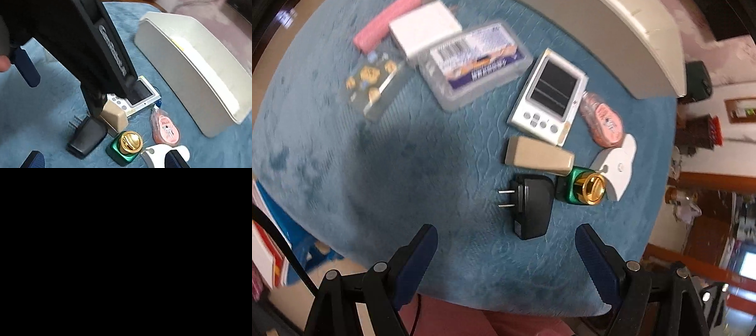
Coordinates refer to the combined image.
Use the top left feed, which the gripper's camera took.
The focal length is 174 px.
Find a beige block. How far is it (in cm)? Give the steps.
Pixel: (115, 117)
Opposite edges: (107, 123), (121, 108)
Apparent size = √((121 - 107)² + (123 - 108)²) = 21 px
Actual size ≈ 2.8 cm
Distance = focal length × actual size / apparent size = 174 × 2.8 / 21 = 23.2 cm
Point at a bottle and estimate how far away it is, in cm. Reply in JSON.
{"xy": [127, 144], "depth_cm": 21.2}
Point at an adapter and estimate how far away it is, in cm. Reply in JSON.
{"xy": [87, 137], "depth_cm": 22.2}
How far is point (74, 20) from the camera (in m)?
0.06
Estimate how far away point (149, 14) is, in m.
0.36
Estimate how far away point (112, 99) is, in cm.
26.8
